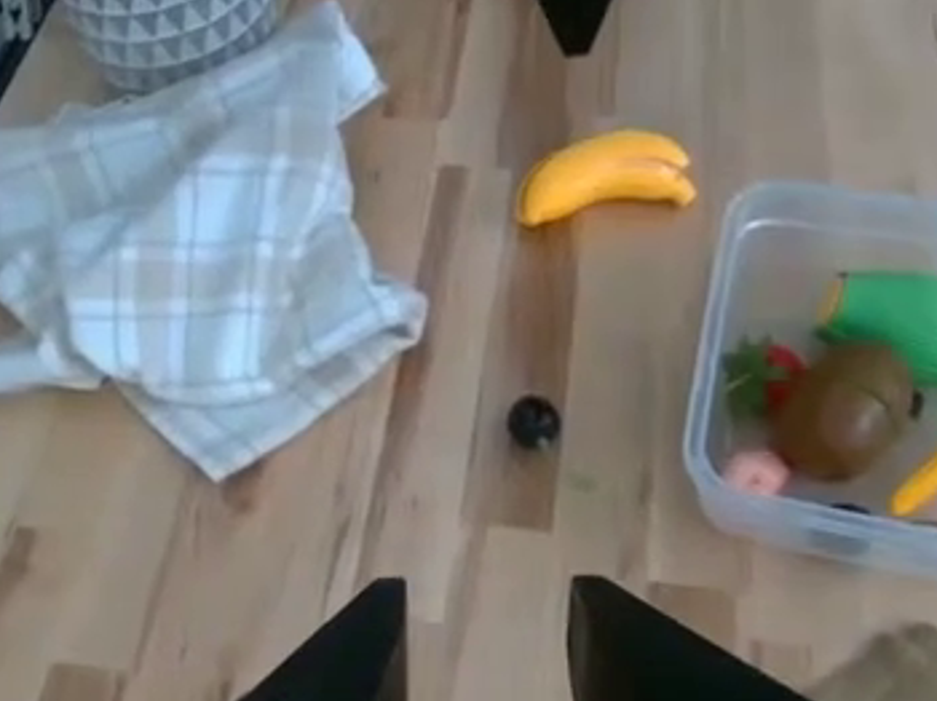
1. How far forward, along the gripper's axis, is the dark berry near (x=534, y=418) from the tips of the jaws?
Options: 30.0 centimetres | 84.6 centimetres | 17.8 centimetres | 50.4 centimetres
30.0 centimetres
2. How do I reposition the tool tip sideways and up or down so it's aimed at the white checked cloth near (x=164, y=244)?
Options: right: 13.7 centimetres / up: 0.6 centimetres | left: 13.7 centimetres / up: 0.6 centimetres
left: 13.7 centimetres / up: 0.6 centimetres
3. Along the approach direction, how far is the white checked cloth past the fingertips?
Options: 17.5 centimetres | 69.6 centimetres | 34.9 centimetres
34.9 centimetres
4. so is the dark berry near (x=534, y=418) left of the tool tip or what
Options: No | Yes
No
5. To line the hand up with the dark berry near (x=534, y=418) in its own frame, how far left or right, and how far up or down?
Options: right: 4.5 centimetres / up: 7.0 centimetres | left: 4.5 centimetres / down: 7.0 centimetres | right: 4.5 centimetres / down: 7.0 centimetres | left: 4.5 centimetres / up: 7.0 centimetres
right: 4.5 centimetres / down: 7.0 centimetres
